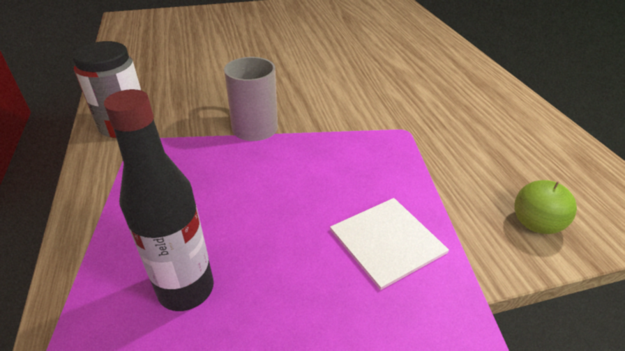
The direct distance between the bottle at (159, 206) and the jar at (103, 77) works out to 33.4 cm.
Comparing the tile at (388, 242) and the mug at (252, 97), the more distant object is the mug.
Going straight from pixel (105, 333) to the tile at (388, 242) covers 31.3 cm.
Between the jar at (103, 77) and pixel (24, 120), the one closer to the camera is the jar at (103, 77).
